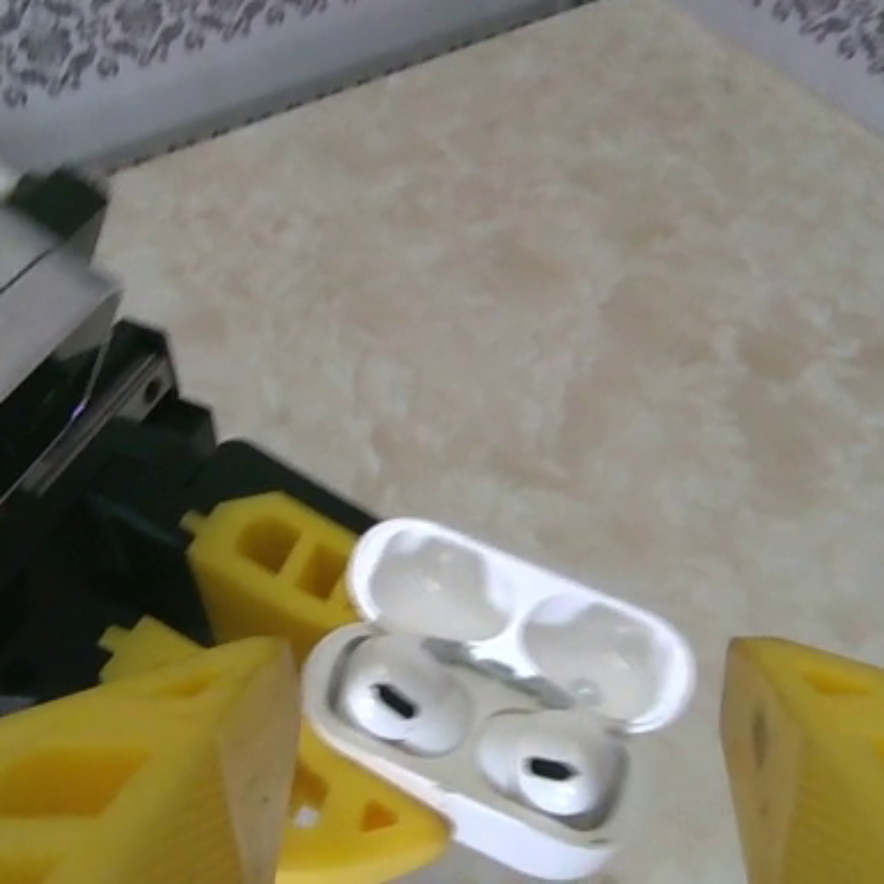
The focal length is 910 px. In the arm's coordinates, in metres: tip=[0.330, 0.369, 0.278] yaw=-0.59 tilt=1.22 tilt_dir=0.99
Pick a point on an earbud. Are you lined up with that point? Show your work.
Earbud: at (400, 699)
Where the gripper would land if lowered vertically: (515, 851)
Error right in the picture: about -0.019 m
Error up in the picture: about 0.019 m
Picture right, in the arm's axes = (cos(yaw), sin(yaw)) = (cos(-0.59), sin(-0.59)) = (0.831, -0.556)
Picture up, in the arm's axes = (-sin(yaw), cos(yaw)) = (0.556, 0.831)
Move = error right * picture right + error up * picture up = -0.019 * (0.831, -0.556) + 0.019 * (0.556, 0.831) = (-0.005, 0.026) m
Target = tip + move = (0.330, 0.369) + (-0.005, 0.026) = (0.325, 0.395) m
Length of the move = sqrt((-0.005)^2 + 0.026^2) = 0.026 m
Lined up (within 0.02 m)? 0.026 >= 0.02, so no
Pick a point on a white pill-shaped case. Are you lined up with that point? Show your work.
White pill-shaped case: at (497, 687)
Where the gripper would land if lowered vertically: (515, 851)
Error right in the picture: about -0.003 m
Error up in the picture: about 0.023 m
Picture right, in the arm's axes = (cos(yaw), sin(yaw)) = (cos(-0.59), sin(-0.59)) = (0.831, -0.556)
Picture up, in the arm's axes = (-sin(yaw), cos(yaw)) = (0.556, 0.831)
Move = error right * picture right + error up * picture up = -0.003 * (0.831, -0.556) + 0.023 * (0.556, 0.831) = (0.010, 0.021) m
Target = tip + move = (0.330, 0.369) + (0.010, 0.021) = (0.340, 0.390) m
Length of the move = sqrt(0.010^2 + 0.021^2) = 0.023 m
Lined up (within 0.02 m)? 0.023 >= 0.02, so no
